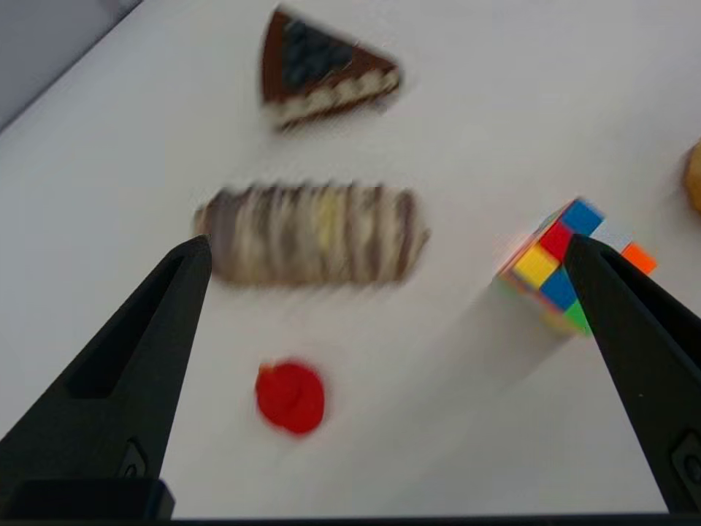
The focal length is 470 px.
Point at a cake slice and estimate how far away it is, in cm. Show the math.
Location: (324, 75)
Opposite edges: (305, 120), (341, 38)
Size in pixels = sqrt((341 - 305)^2 + (120 - 38)^2) = 90 px
Actual size ≈ 5.9 cm
Depth = focal length * actual size / size in pixels = 470 * 5.9 / 90 = 30.8 cm
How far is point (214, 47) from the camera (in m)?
0.358
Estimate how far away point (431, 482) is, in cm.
30.7
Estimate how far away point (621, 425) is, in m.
0.296
